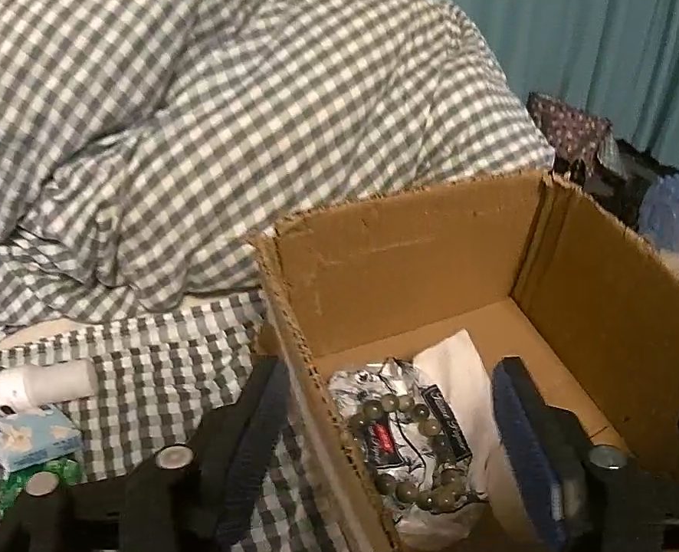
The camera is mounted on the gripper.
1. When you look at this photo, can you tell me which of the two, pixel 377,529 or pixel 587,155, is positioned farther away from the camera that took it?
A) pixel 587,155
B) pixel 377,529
A) pixel 587,155
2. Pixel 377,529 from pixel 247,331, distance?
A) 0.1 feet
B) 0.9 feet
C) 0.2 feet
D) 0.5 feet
B) 0.9 feet
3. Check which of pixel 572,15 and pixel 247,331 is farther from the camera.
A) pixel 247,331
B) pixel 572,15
B) pixel 572,15
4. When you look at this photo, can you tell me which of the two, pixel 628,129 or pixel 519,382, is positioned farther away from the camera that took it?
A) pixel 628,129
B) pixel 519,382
A) pixel 628,129
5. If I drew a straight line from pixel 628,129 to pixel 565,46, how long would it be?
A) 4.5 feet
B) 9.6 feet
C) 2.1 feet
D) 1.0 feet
C) 2.1 feet
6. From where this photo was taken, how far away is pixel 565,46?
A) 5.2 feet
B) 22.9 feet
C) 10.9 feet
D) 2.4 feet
A) 5.2 feet
